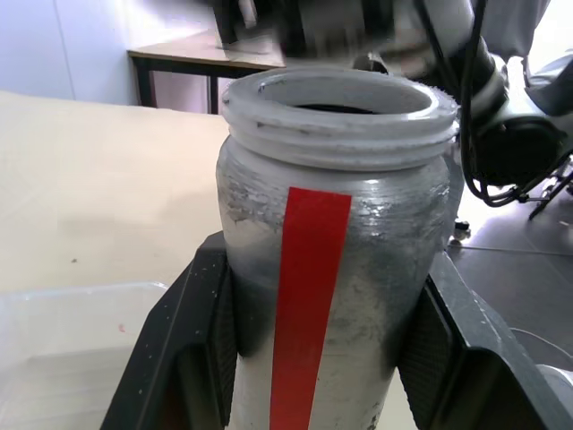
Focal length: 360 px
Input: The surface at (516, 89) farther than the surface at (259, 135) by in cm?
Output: 25.5
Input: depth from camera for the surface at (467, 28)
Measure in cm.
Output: 23.2
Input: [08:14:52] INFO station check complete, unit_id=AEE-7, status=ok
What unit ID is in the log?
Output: The unit ID in the log is AEE-7.
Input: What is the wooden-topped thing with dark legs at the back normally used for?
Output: putting things on
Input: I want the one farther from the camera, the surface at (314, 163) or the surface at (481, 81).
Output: surface at (481, 81)
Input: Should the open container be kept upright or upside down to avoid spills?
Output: Upright
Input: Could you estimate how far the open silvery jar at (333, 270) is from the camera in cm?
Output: 5.8
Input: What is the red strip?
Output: a piece of tape
